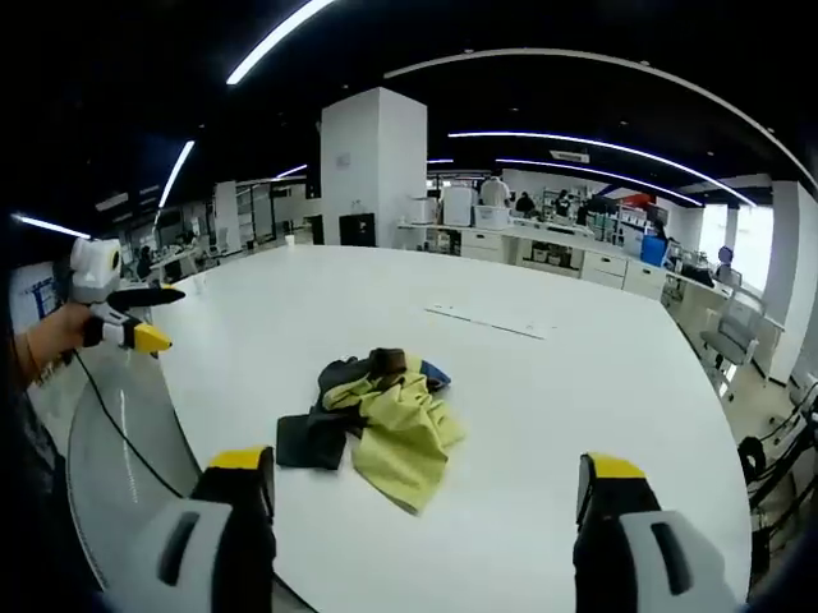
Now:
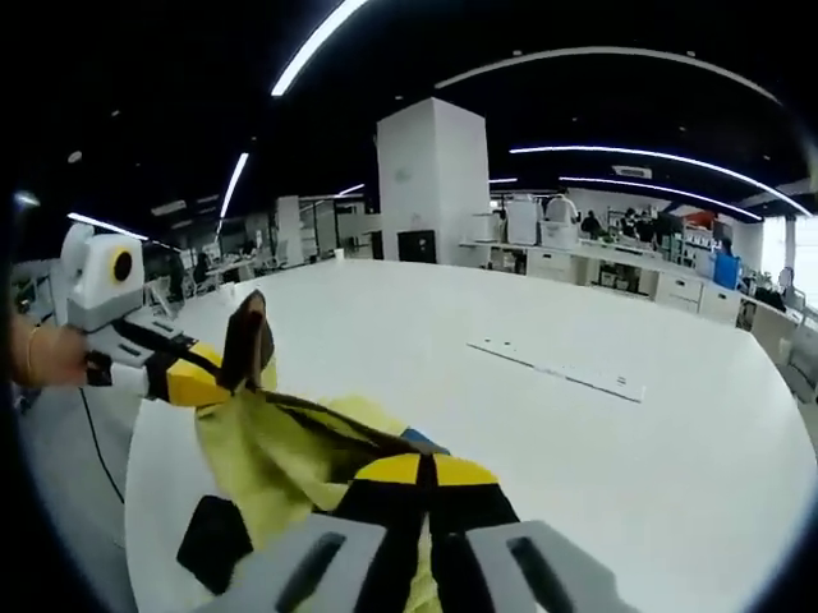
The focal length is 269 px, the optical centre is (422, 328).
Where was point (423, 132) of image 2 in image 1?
[367, 119]
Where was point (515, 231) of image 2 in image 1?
[451, 214]
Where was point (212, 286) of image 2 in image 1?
[156, 280]
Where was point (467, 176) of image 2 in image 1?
[406, 161]
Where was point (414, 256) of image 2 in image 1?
[356, 238]
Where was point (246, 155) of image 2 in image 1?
[191, 143]
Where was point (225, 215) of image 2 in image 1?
[164, 205]
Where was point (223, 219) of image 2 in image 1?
[161, 209]
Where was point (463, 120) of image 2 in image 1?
[406, 108]
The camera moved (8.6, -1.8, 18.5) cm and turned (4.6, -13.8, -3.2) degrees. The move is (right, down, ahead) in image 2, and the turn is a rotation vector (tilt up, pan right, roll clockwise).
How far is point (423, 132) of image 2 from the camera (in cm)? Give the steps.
Match in image 1: (367, 119)
Lens distortion: too large to triangulate
Depth by eye ≈ 220.5 cm
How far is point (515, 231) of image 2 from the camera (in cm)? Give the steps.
Match in image 1: (451, 214)
Lens distortion: too large to triangulate
Depth by eye ≈ 208.8 cm
